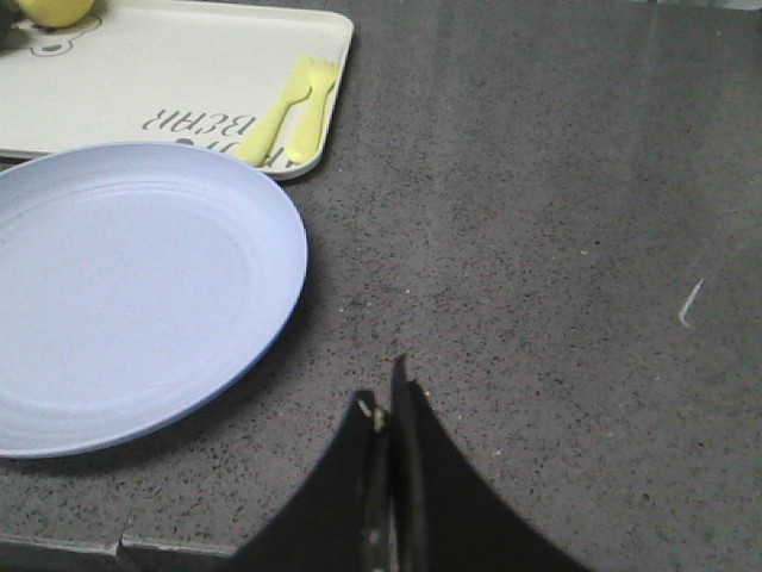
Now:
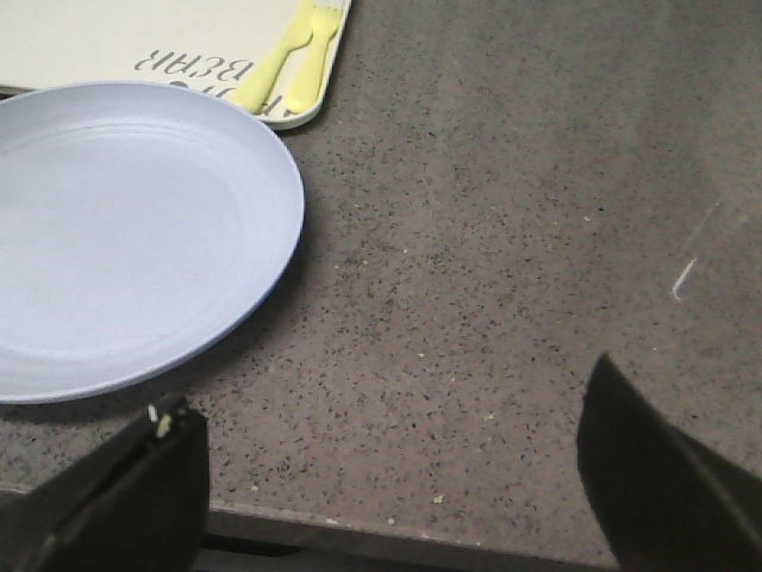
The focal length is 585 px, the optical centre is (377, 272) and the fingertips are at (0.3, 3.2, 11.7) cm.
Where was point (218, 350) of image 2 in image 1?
[228, 397]
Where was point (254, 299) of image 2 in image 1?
[261, 346]
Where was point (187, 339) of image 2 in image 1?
[197, 387]
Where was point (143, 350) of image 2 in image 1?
[154, 401]
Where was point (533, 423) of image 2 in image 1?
[541, 457]
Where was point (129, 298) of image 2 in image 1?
[140, 350]
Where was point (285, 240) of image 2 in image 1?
[290, 288]
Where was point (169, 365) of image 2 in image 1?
[180, 414]
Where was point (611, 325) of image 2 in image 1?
[613, 357]
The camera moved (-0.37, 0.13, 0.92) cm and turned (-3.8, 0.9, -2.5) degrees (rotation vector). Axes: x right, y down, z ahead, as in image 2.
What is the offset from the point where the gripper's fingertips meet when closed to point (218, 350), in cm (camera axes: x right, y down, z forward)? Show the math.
Match in image 1: (228, 397)
Lens distortion: small
Corrected for the turn = (228, 397) rotated by (3.8, -0.9, 2.5) degrees = (216, 351)
Parallax in x = 216 - 218 = -2 px, too small to triangulate
Estimated depth ~ 29.5 cm
Right of the camera = (x - centre x) * depth / focal length = (218 - 377) * 29.5 / 585 = -8.0 cm
Down from the camera = (y - centre y) * depth / focal length = (350 - 272) * 29.5 / 585 = 3.9 cm
Offset = (right, down, depth) - fingertips = (-8.0, 3.9, 29.5) - (0.3, 3.2, 11.7) = (-8.3, 0.7, 17.8) cm
Between the fingers? no
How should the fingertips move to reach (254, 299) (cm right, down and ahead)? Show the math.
Match in image 1: (261, 346)
Lens distortion: small
Corrected for the turn = (261, 346) rotated by (3.8, -0.9, 2.5) degrees = (250, 302)
Parallax in x = 250 - 254 = -4 px, too small to triangulate
Estimated depth ~ 28.0 cm
Right of the camera = (x - centre x) * depth / focal length = (254 - 377) * 28.0 / 585 = -5.9 cm
Down from the camera = (y - centre y) * depth / focal length = (299 - 272) * 28.0 / 585 = 1.3 cm
Offset = (right, down, depth) - fingertips = (-5.9, 1.3, 28.0) - (0.3, 3.2, 11.7) = (-6.2, -1.9, 16.3) cm
Between the fingers? no
